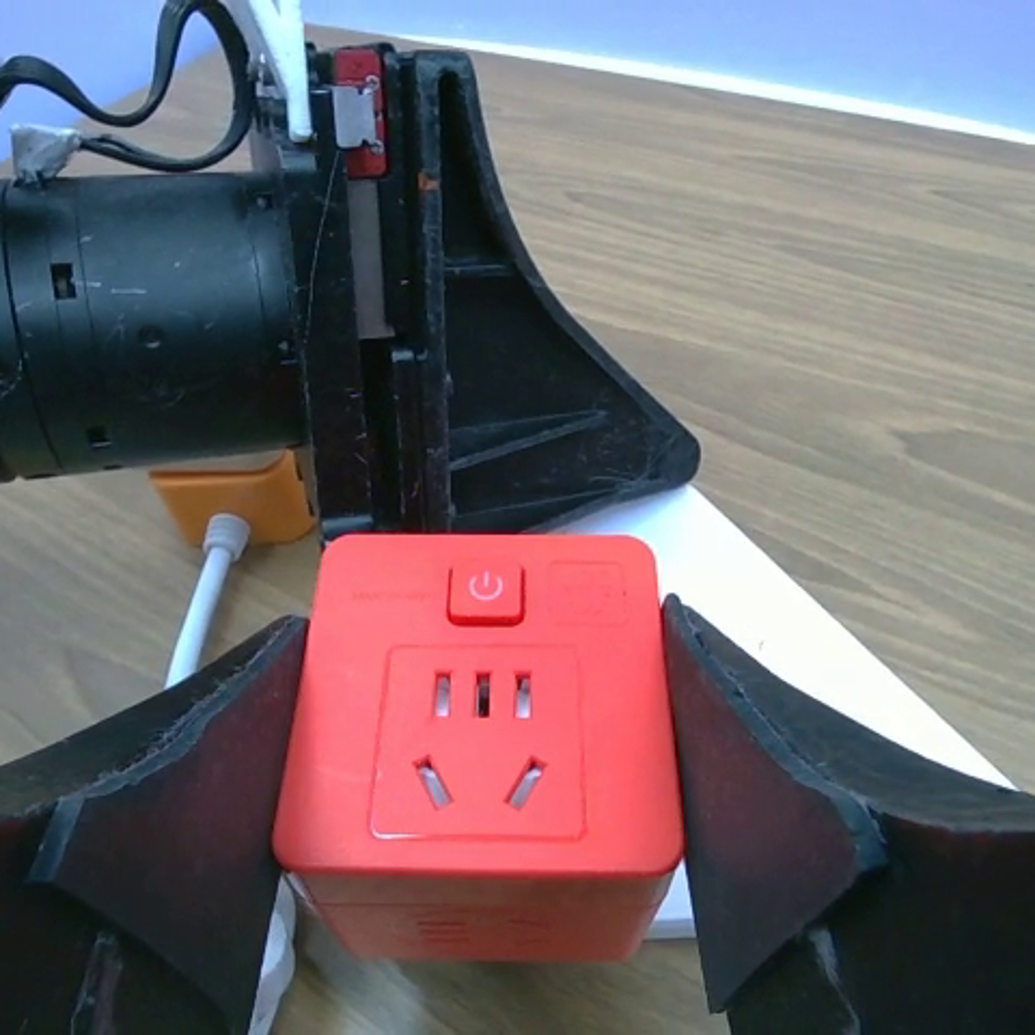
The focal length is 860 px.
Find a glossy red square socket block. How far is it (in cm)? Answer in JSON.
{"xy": [479, 807], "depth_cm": 12.7}
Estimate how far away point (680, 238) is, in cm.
37.2
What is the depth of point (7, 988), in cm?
6.3
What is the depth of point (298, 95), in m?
0.133
